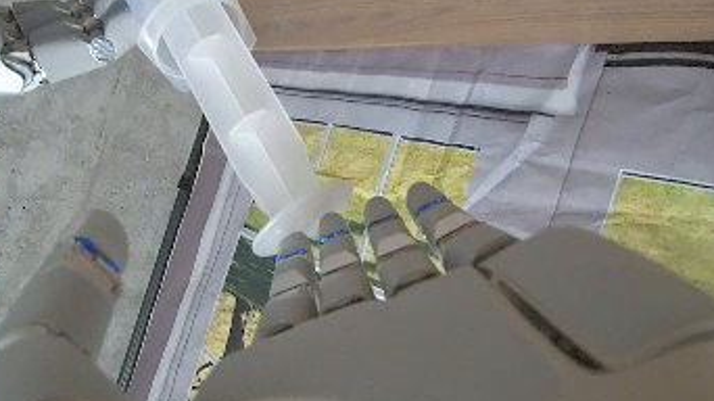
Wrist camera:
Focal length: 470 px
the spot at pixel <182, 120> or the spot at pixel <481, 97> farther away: The spot at pixel <182, 120>.
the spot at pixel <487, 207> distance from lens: 21 inches.
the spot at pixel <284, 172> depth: 7 inches.
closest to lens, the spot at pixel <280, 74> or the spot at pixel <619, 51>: The spot at pixel <619, 51>.
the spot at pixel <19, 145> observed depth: 30 inches.
